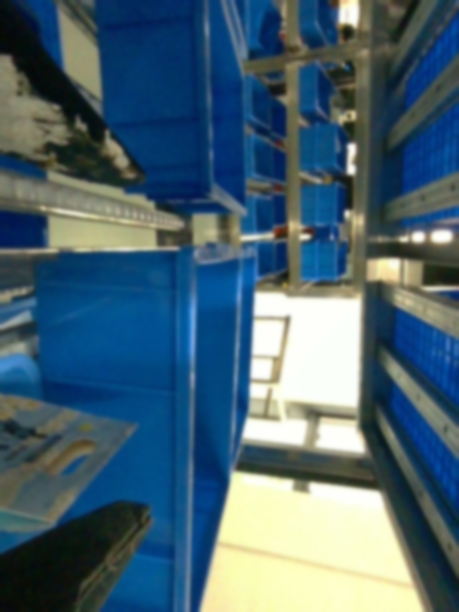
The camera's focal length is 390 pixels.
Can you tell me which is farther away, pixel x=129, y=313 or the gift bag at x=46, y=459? Pixel x=129, y=313
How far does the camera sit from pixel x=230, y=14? 74 cm
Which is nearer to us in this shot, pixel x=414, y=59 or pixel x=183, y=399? Pixel x=183, y=399
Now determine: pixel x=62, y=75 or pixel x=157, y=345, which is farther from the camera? Pixel x=157, y=345
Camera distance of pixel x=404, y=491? 71 cm
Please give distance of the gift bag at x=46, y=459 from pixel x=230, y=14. 85 cm
